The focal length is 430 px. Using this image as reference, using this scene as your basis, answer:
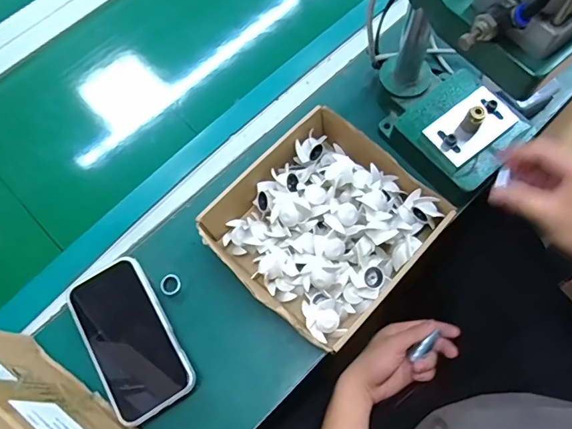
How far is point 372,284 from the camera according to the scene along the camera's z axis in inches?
18.22

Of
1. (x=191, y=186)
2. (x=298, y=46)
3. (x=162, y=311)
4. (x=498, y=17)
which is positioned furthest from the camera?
(x=298, y=46)

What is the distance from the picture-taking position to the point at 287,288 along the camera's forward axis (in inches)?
18.89

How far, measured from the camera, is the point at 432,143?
49.1 centimetres

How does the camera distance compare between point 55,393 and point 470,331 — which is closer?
point 55,393

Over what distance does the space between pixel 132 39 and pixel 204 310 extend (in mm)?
1625

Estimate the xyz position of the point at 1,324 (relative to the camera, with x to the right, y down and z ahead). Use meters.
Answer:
(-0.304, 0.119, 0.489)

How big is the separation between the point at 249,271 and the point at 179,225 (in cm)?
10.9

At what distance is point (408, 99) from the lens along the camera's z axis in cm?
52.7

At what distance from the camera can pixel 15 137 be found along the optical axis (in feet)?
5.259

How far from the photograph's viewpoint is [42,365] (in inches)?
18.13

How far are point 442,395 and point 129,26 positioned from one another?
1.716 meters

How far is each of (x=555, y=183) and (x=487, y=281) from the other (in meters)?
0.294

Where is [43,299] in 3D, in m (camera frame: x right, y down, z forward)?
(-0.277, 0.099, 0.522)

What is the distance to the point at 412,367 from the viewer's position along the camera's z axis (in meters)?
0.547

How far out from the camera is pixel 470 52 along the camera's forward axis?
347mm

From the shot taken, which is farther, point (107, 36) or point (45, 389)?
point (107, 36)

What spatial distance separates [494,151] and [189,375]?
1.383ft

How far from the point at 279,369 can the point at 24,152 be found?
60.83 inches

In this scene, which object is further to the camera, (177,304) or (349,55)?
(349,55)

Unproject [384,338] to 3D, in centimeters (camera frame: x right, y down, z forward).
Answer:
(13.0, 16.2, 54.7)

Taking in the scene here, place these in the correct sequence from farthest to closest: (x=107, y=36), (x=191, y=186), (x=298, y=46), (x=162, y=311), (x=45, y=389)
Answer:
1. (x=107, y=36)
2. (x=298, y=46)
3. (x=191, y=186)
4. (x=162, y=311)
5. (x=45, y=389)

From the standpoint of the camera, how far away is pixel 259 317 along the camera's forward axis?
0.500m
